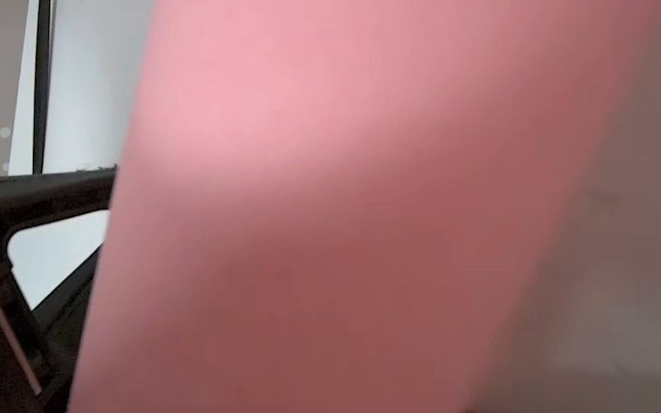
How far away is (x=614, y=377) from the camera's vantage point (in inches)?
3.55

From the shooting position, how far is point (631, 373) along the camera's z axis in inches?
3.49

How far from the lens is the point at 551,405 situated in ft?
0.32

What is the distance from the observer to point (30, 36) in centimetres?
29.8
